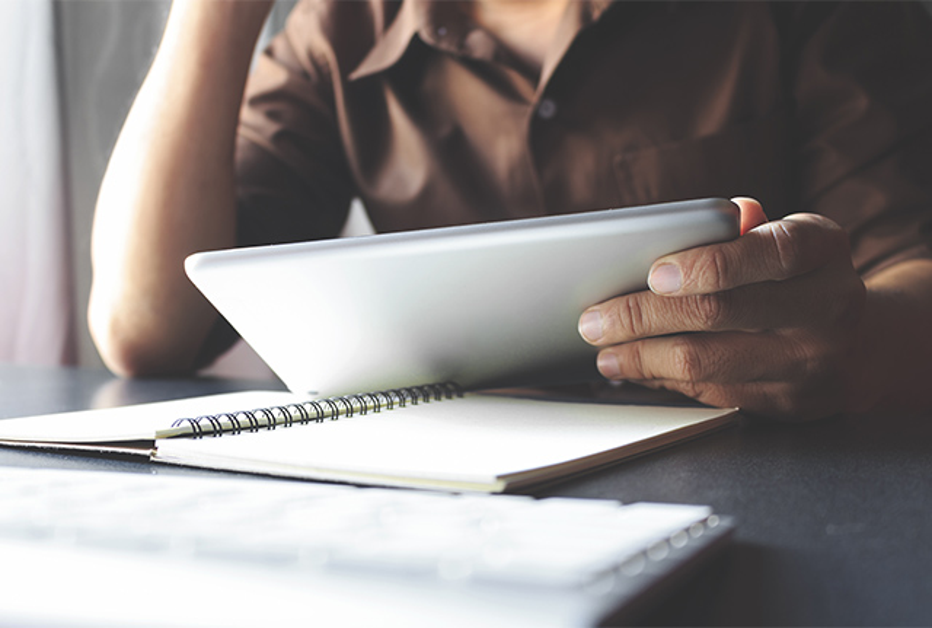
At its longest, the white tablet measures roughly 7.8 inches.
The distance between the lens and the shirt pocket is 34.1 inches.
